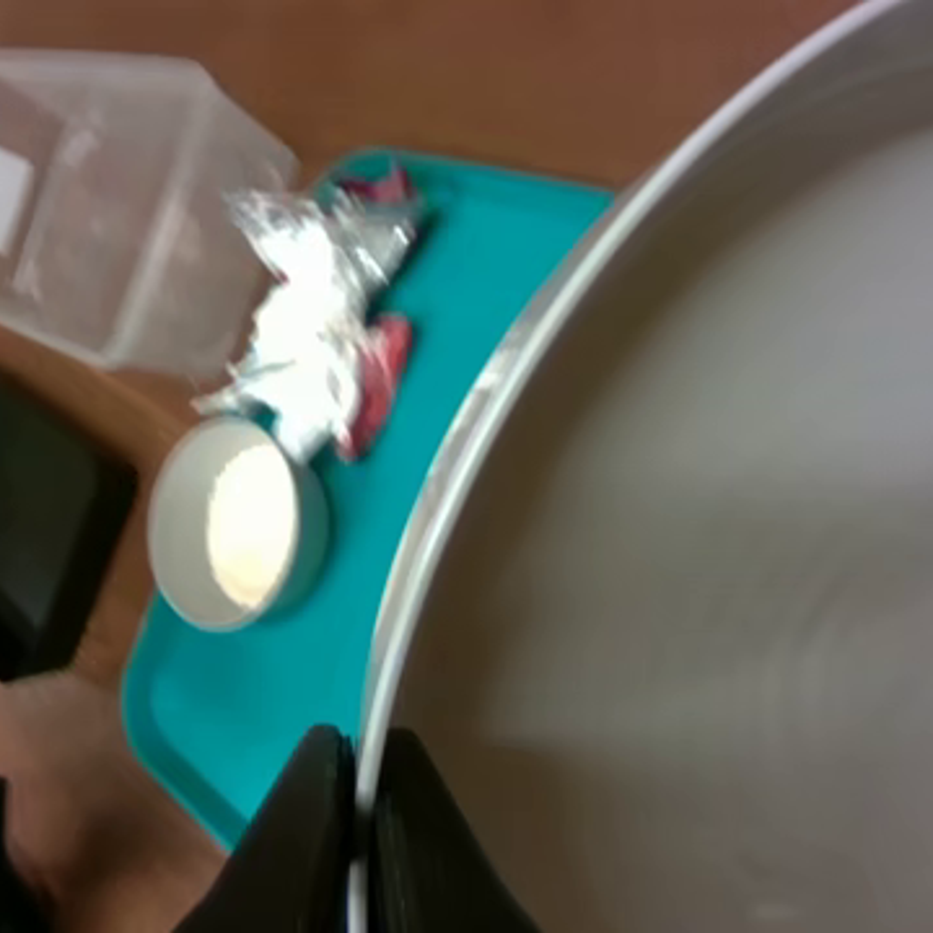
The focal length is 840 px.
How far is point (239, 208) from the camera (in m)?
0.484
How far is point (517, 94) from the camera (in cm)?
46.9
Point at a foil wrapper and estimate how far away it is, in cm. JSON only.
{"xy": [333, 242], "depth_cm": 46.0}
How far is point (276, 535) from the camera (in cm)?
49.9
